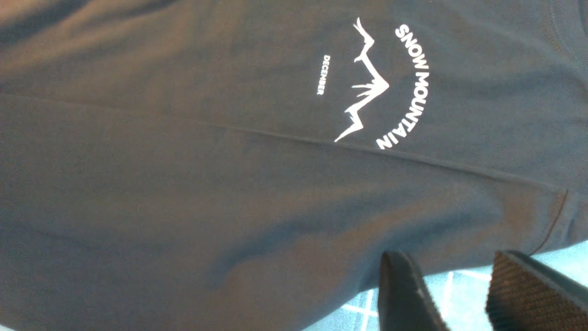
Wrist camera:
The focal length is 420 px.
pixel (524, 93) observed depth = 281 mm
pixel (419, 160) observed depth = 273 mm
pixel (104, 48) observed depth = 289 mm
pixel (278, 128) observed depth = 279 mm
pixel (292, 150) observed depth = 276 mm
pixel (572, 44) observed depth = 287 mm
